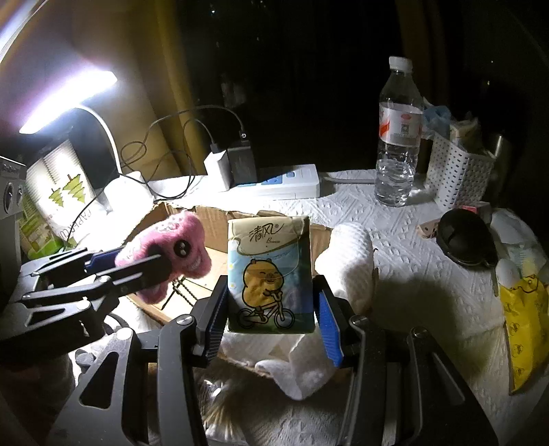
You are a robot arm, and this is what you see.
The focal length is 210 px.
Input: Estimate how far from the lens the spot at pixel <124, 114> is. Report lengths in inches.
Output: ~14 in
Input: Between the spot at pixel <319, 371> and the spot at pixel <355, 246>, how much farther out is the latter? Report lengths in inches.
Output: ~2 in
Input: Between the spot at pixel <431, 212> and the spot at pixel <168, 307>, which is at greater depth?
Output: the spot at pixel <431, 212>
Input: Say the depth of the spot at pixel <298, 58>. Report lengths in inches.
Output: ~16 in
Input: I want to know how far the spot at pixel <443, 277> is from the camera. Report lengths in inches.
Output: ~7 in
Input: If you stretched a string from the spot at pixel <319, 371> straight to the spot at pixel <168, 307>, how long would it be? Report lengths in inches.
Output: ~7 in
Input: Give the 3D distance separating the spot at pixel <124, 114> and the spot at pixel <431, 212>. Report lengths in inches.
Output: ~26 in
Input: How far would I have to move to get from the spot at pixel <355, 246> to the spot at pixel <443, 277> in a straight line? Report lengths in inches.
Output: ~6 in
